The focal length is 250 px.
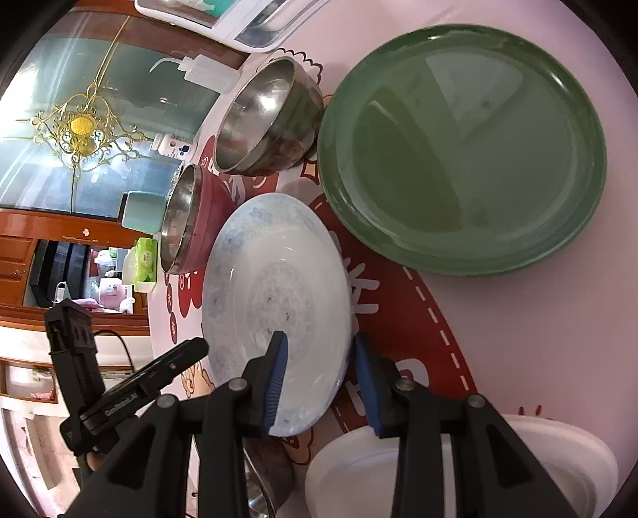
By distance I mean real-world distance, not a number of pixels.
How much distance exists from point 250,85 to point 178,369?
256mm

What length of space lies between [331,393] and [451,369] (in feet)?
0.21

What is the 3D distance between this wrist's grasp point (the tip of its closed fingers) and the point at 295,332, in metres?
0.05

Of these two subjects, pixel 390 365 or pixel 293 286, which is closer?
pixel 390 365

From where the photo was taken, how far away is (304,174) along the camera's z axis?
0.19 metres

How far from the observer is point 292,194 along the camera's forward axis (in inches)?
7.67

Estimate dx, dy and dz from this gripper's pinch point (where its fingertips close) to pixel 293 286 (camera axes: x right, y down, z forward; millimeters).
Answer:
(-20, -28, 45)

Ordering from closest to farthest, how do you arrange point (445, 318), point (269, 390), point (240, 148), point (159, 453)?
point (159, 453) < point (269, 390) < point (445, 318) < point (240, 148)

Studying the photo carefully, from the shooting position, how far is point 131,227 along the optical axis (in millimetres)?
504

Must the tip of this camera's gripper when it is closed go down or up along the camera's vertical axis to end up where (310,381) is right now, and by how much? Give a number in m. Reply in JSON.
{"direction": "down", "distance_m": 0.035}

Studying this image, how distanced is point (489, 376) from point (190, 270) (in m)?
0.26

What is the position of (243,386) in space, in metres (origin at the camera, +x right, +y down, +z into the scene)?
(-0.026, 0.039, 0.075)

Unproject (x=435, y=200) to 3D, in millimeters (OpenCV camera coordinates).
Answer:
(59, -38, 111)

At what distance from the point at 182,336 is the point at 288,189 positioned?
32.7 centimetres

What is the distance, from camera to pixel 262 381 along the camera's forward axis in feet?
0.26

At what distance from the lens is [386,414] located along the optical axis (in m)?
0.07

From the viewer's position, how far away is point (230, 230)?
0.668ft

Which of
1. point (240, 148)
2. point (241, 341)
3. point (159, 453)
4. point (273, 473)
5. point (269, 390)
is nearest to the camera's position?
point (159, 453)

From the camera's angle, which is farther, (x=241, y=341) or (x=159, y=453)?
(x=241, y=341)

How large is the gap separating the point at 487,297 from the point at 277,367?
101mm

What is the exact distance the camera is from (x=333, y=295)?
14.4 cm

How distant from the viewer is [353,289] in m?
0.15

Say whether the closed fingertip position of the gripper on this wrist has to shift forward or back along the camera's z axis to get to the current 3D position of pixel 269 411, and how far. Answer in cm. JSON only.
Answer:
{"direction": "back", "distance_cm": 5.8}

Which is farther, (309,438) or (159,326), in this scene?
(159,326)

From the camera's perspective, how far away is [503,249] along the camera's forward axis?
82 mm

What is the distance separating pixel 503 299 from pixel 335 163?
0.12 m

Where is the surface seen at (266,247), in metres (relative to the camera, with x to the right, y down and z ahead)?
(-0.044, -0.022, 0.195)
